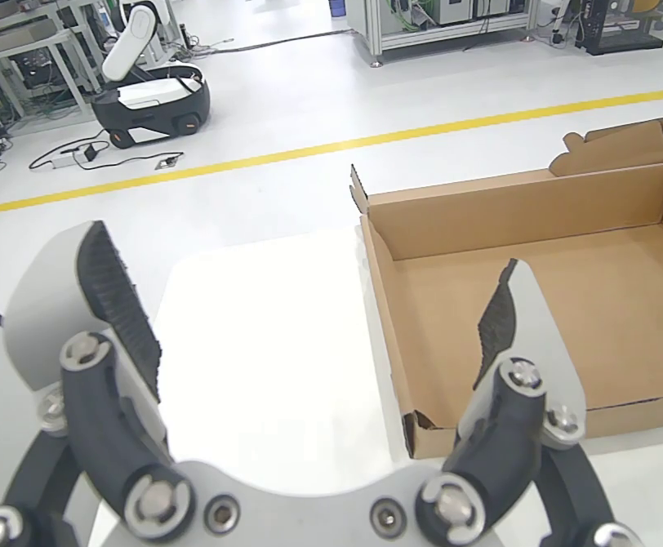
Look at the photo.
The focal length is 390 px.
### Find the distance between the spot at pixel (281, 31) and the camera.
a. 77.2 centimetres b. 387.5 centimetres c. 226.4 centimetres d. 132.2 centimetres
b

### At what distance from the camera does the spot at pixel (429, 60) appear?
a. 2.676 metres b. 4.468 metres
a

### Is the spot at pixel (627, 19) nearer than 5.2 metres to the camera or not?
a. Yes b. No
a

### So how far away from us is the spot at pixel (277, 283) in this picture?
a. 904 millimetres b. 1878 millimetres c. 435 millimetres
c

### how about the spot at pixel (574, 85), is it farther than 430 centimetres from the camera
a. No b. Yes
a

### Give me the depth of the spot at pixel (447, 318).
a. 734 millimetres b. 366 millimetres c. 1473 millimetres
b

